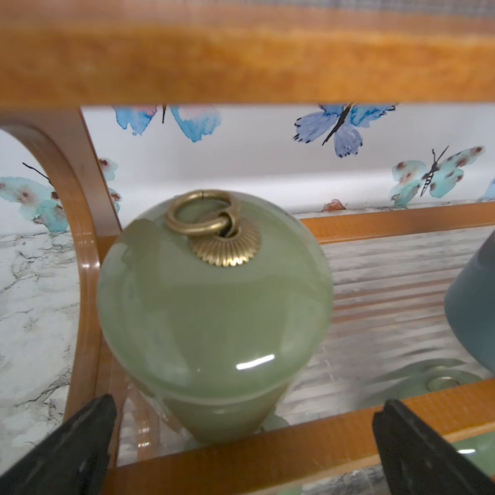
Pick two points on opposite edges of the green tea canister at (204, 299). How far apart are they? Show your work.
Real size ≈ 6.8 cm
Opposite edges: (117, 239), (302, 368)
Size in the image = sqrt((302 - 117)^2 + (368 - 239)^2) = 226 px
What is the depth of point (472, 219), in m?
0.234
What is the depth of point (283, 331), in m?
0.076
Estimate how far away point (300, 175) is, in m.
0.402
